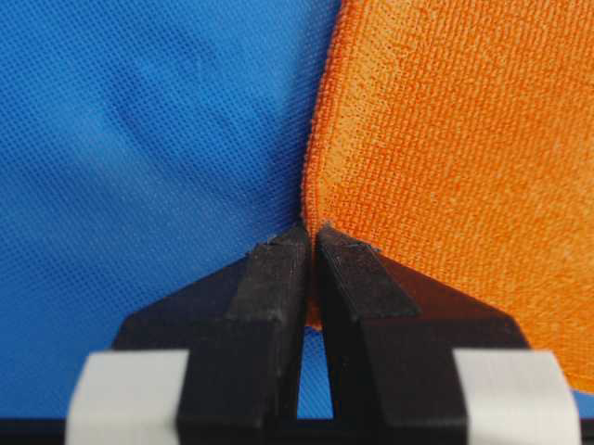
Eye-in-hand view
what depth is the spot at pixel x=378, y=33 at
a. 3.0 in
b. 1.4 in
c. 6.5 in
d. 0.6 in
c
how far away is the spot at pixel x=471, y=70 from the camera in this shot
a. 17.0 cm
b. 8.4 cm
a
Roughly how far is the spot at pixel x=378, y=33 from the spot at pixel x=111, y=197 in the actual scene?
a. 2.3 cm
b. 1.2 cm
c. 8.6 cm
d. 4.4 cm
c
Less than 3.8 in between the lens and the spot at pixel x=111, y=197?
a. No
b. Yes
a
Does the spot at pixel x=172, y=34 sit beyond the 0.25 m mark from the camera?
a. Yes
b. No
b
